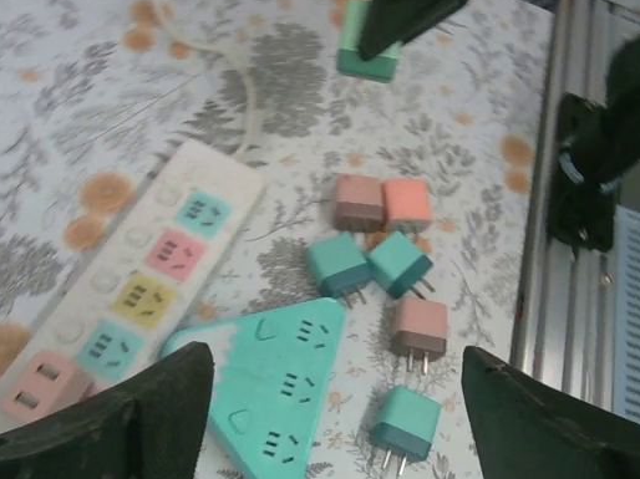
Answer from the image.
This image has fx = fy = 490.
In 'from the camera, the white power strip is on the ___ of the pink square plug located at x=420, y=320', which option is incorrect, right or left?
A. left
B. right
B
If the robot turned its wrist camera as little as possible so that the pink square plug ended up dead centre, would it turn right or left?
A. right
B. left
A
